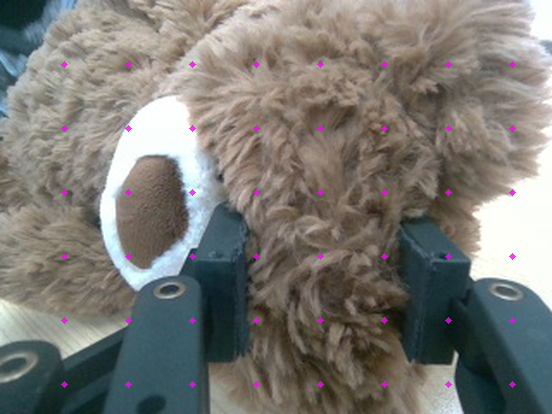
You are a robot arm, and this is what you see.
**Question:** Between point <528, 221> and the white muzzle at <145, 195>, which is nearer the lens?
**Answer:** white muzzle at <145, 195>

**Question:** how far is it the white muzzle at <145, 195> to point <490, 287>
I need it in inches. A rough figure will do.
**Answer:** 3

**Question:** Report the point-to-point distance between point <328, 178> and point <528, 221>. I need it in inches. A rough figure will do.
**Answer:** 6

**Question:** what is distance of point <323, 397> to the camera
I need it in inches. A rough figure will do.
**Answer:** 3

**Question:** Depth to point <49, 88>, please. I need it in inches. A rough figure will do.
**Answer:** 7

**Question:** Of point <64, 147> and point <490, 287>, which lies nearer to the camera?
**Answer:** point <490, 287>

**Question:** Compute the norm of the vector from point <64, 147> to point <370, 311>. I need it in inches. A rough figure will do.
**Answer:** 6

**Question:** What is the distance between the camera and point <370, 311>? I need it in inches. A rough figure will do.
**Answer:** 3

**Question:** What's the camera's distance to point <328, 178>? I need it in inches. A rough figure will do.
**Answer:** 3

